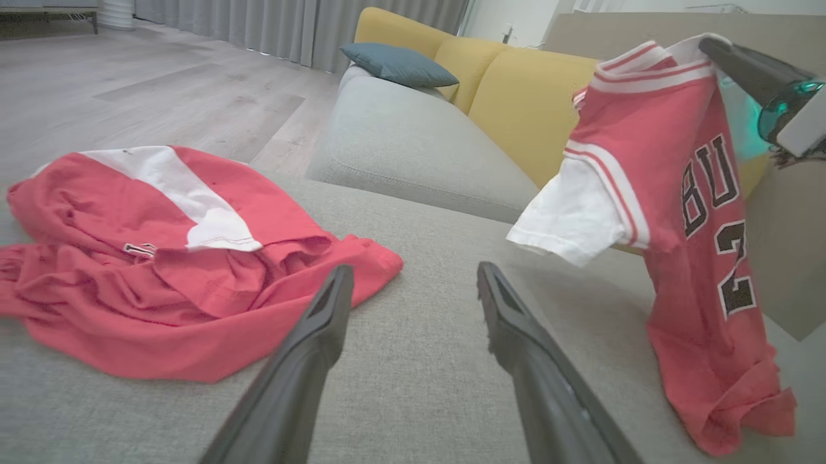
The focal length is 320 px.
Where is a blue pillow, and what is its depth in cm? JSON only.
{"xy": [400, 65], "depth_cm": 152.4}
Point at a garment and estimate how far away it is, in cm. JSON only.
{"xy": [162, 285], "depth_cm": 17.7}
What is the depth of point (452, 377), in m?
0.21
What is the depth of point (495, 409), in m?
0.21
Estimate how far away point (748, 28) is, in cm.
71.4
